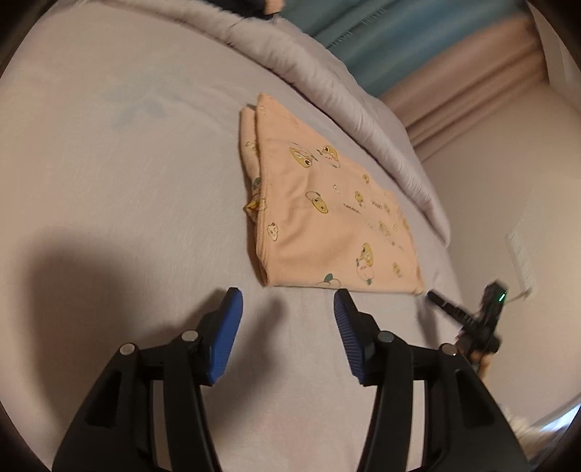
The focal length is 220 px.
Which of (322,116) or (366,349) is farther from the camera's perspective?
(322,116)

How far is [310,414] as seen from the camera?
12.7cm

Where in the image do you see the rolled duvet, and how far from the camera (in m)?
[326, 83], 0.388 m

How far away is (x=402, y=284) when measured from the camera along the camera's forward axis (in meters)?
0.30

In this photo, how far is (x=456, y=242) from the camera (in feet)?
3.99

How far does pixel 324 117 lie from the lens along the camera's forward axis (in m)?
0.42

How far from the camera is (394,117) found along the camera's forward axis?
0.95m

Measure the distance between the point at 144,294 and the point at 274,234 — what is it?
0.343ft

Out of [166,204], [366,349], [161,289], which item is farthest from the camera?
[166,204]

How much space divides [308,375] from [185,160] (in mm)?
194

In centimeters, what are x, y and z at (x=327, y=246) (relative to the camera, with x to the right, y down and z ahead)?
(3.5, 1.1, 21.1)

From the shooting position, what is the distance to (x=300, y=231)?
0.19m

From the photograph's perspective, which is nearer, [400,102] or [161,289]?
[161,289]

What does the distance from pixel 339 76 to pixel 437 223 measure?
678 millimetres

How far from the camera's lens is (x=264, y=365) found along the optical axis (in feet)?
0.42

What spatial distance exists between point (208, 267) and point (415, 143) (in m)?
1.60

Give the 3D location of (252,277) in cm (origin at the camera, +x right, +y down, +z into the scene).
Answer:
(-2.8, 3.0, 15.5)

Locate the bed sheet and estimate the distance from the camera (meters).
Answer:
(127, 163), 0.119 meters

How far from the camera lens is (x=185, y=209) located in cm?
14.2

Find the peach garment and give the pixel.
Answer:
(326,218)
